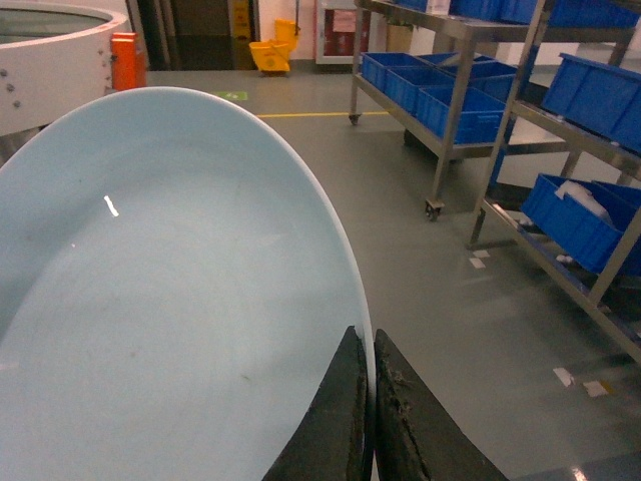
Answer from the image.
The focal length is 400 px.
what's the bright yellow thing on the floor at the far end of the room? It looks like a mop bucket.
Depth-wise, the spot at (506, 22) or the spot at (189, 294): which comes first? the spot at (189, 294)
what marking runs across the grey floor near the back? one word Stripe
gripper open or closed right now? Can't tell, view is partly blocked
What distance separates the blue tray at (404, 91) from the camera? 234.8 centimetres
